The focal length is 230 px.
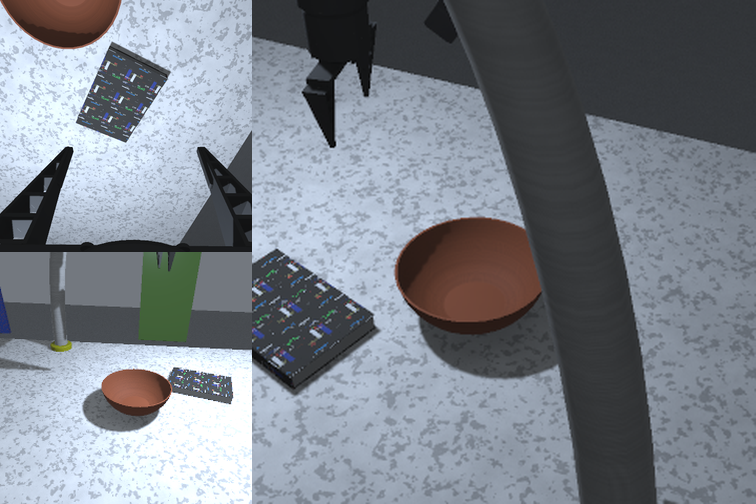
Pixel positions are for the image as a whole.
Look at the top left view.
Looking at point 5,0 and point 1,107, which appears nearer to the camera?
point 5,0

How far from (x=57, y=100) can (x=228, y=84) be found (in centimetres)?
38.1

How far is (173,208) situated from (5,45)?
663mm

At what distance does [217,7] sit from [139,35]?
0.483 ft

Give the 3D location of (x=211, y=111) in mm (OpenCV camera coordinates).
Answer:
(202, -33, 535)

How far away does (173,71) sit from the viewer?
47.9cm

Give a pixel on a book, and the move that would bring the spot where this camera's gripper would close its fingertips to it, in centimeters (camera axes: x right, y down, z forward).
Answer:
(120, 95), offset (-1.8, -8.2, 33.6)

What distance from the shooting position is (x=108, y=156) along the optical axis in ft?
2.06

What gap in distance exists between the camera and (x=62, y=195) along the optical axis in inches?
29.05

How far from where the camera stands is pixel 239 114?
536mm

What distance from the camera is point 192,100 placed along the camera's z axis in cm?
51.8

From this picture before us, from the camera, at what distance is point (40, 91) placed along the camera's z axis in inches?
20.31

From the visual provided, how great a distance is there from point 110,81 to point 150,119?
14.4cm

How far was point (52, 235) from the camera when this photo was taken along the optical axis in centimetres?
88.2

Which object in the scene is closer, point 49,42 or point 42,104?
point 49,42

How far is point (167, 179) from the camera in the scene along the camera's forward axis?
67.9cm

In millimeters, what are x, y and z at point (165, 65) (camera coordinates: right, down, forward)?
(82, -126, 472)
